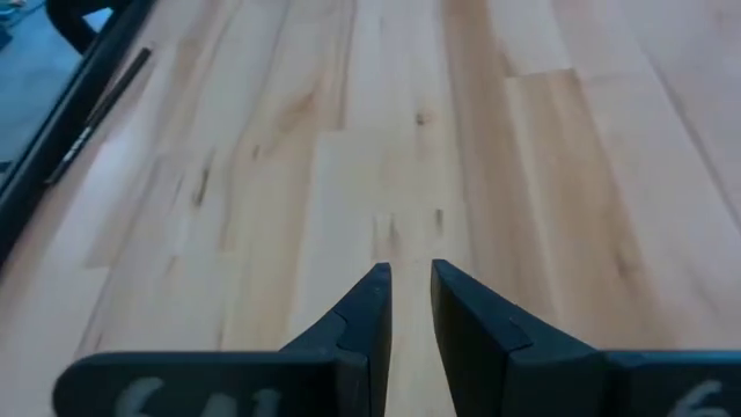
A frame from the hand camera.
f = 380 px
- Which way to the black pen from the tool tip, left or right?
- left
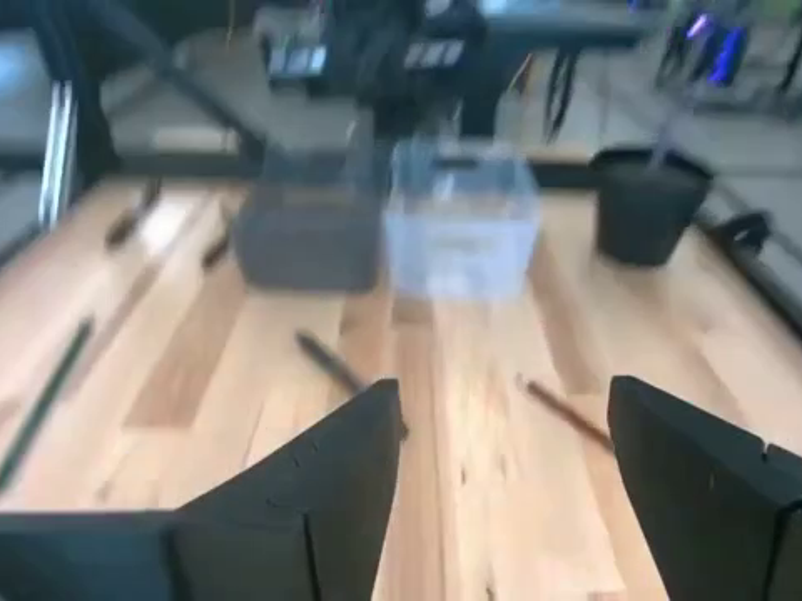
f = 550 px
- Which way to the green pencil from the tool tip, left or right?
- left
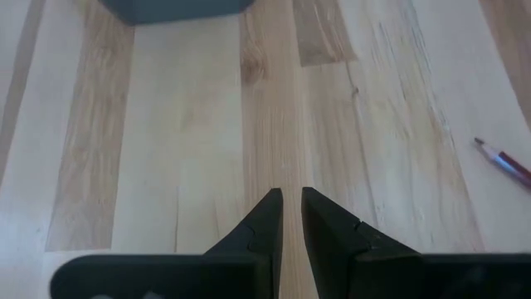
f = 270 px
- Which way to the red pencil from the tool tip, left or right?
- right
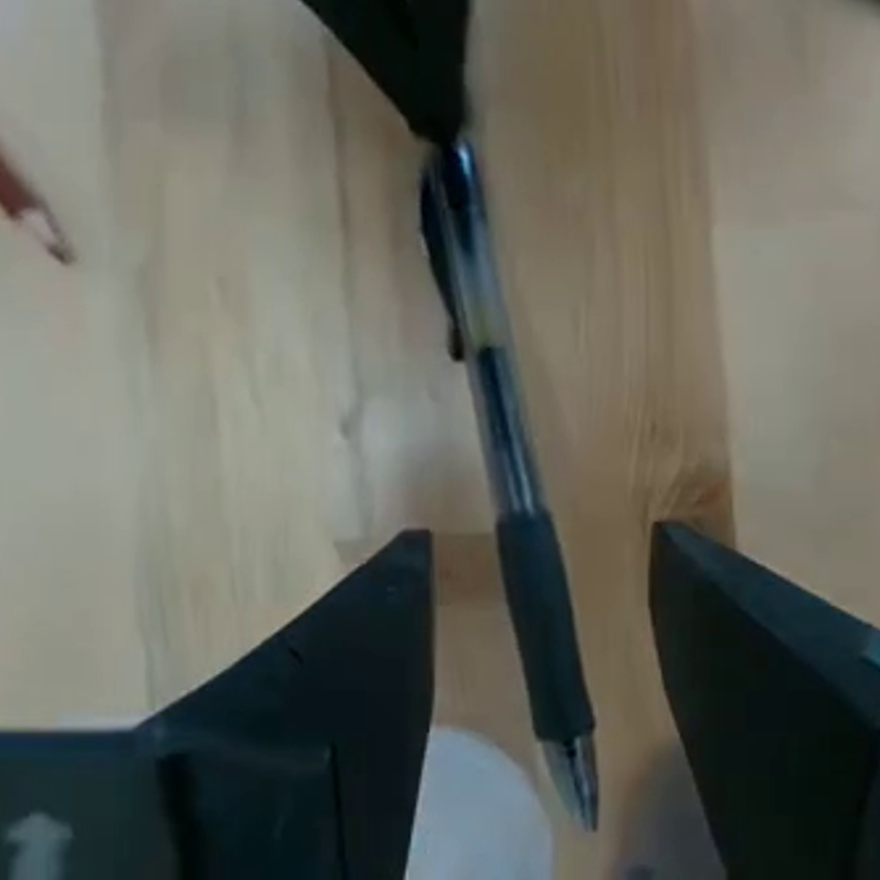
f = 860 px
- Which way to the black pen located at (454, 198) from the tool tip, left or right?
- left
